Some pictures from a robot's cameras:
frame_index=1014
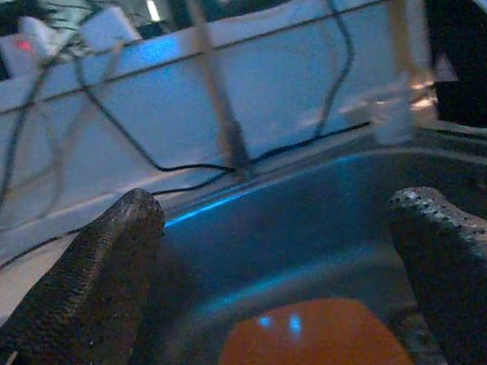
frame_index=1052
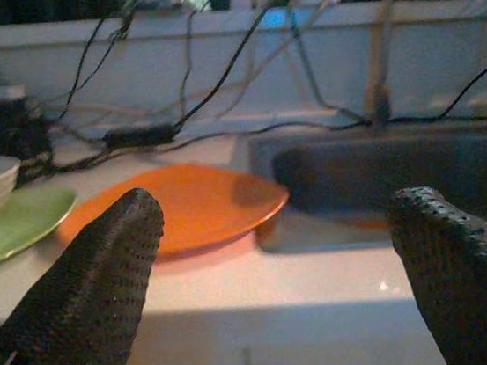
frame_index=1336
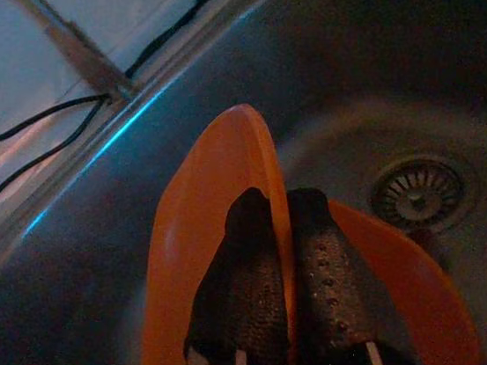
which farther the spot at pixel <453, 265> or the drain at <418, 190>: drain at <418, 190>
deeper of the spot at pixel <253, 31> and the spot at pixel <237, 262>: spot at pixel <253, 31>
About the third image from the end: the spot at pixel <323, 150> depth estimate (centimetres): 58.7
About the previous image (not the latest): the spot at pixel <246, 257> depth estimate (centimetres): 32.5
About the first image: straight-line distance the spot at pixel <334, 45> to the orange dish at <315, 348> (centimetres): 46.3
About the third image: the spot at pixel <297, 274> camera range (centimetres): 6.6
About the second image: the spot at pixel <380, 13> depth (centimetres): 66.2
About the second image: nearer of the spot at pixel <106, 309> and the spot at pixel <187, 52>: spot at pixel <106, 309>
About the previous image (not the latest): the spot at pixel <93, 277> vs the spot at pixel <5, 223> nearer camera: spot at pixel <93, 277>
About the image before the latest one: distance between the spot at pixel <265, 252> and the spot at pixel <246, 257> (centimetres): 1.9
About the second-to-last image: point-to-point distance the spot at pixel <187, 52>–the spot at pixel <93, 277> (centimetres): 69.1
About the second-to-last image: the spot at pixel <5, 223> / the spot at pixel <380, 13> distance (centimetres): 68.9
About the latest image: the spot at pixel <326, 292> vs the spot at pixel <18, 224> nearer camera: spot at pixel <326, 292>
